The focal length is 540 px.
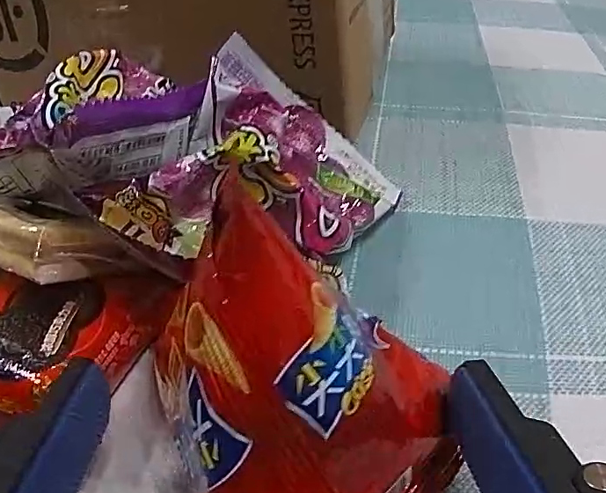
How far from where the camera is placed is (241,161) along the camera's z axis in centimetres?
15.2

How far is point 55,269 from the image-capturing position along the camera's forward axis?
0.144 metres

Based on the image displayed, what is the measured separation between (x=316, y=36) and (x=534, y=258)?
0.115m

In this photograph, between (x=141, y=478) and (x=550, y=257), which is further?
(x=550, y=257)

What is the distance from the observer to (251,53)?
6.92 inches

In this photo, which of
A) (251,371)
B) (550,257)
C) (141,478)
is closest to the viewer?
(251,371)

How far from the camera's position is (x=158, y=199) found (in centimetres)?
14.3

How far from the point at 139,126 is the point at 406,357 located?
0.312 feet

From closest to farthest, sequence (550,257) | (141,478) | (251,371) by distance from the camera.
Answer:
(251,371)
(141,478)
(550,257)

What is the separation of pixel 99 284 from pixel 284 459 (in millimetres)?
93

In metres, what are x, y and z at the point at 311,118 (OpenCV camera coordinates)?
(0.003, -0.047, 0.196)

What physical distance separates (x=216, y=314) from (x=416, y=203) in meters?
0.135

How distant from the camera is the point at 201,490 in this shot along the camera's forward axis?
0.345ft

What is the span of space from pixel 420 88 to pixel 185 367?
0.233m

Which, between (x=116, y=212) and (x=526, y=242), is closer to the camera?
(x=116, y=212)

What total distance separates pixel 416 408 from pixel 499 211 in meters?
0.117

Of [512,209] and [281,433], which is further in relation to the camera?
[512,209]

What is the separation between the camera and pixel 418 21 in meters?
0.374

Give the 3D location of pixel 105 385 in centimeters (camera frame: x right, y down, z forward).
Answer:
(-4.4, 3.2, 11.4)

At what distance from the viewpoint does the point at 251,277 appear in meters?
0.094

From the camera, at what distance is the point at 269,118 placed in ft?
0.545

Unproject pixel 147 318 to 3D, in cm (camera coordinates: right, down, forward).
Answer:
(-4.8, 2.3, 16.3)

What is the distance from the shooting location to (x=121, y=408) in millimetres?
152
